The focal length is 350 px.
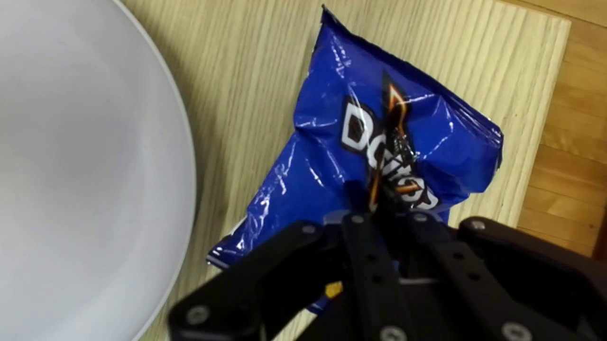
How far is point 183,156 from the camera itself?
7.77 inches

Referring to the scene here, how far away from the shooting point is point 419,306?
0.088 m

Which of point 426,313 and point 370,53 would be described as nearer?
point 426,313

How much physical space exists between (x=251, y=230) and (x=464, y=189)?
10.1cm

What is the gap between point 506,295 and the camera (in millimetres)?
80

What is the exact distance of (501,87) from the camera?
199 millimetres

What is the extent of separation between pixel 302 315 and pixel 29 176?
179mm

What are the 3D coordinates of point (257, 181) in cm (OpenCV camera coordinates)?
(-2.8, 0.6, 20.4)

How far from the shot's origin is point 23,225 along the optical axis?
0.198 meters

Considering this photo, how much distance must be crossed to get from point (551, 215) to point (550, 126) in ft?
0.841

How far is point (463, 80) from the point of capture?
0.198 metres

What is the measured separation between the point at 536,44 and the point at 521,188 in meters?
0.083

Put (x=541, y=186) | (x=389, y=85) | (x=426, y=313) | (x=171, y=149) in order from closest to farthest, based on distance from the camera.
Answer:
(x=426, y=313) → (x=389, y=85) → (x=171, y=149) → (x=541, y=186)

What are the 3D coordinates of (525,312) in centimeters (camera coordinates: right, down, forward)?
(4.7, 3.0, 7.5)

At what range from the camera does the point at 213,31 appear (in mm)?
197

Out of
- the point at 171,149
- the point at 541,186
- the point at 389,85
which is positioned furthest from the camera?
the point at 541,186

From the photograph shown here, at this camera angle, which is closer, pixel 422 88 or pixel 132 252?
pixel 422 88

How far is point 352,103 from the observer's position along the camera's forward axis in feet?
0.496

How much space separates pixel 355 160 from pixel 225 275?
80mm

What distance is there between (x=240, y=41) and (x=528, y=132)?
0.566 ft

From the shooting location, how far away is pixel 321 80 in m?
0.154

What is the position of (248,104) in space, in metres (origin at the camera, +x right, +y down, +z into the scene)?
(-0.033, -0.038, 0.201)
